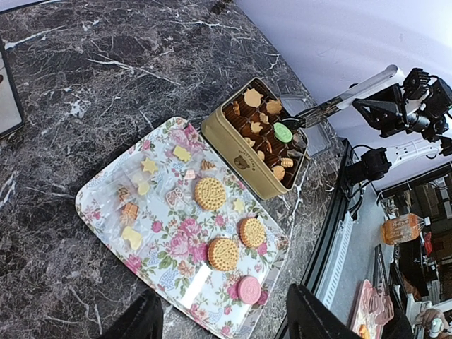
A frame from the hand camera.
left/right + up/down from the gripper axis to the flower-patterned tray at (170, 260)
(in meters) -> Left by 0.064 m; down by 0.129 m.
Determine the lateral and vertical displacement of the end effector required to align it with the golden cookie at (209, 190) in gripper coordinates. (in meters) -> Left by 0.019 m; down by 0.079 m.
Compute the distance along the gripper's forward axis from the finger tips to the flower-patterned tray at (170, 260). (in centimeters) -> 14.9 cm.
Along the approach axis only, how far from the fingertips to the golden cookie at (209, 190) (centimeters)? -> 24.0 cm.
